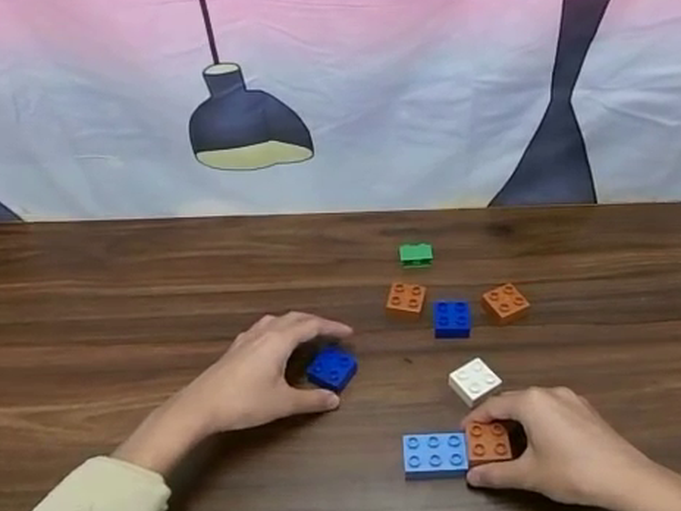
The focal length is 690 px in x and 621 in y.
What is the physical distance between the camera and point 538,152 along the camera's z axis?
0.66 meters

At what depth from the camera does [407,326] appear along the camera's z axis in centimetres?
64.6

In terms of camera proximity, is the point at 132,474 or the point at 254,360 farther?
the point at 254,360

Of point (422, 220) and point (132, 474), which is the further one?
point (422, 220)

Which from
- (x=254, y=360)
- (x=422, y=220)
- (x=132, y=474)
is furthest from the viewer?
(x=422, y=220)

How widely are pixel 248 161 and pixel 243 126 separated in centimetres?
4.9

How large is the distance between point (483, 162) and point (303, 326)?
0.26 meters

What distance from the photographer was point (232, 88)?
1.927 feet

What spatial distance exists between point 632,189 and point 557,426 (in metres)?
0.36

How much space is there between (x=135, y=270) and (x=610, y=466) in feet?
1.61

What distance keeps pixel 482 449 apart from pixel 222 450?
0.21 m

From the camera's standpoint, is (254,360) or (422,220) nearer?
(254,360)

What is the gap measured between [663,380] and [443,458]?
0.21 meters

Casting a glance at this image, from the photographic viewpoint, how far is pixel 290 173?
2.240ft

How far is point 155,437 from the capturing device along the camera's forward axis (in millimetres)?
488

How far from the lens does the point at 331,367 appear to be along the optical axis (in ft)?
1.95

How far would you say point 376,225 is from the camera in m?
0.75

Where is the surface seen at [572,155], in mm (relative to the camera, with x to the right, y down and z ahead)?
(229, -110, 665)

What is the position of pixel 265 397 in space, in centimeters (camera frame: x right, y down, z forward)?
(-5.5, 11.7, 52.8)

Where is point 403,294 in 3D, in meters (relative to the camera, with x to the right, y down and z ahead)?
(0.059, 0.040, 0.646)

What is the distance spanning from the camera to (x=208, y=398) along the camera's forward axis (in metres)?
0.51

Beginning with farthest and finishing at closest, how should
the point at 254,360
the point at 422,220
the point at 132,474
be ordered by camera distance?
the point at 422,220 → the point at 254,360 → the point at 132,474

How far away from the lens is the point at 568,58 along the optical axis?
0.58 meters
